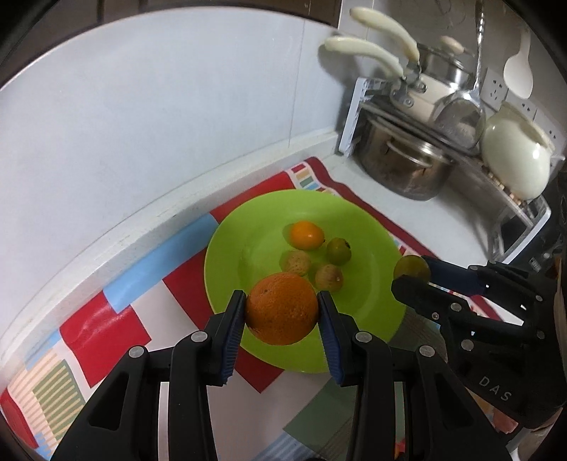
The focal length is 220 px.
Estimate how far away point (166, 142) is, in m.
0.168
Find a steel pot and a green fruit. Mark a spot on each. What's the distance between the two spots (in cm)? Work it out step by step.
Steel pot: at (402, 162), depth ≈ 29.6 cm
Green fruit: at (339, 253), depth ≈ 22.2 cm
Offset across the image ≈ 19.4 cm
Depth offset = 29.6 − 22.2 = 7.4 cm
Distance = √(offset across the image² + depth offset²) = √(19.4² + 7.4²) = 20.8 cm
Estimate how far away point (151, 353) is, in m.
0.068
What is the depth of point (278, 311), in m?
0.095
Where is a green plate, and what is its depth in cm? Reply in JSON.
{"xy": [247, 247], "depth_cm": 23.4}
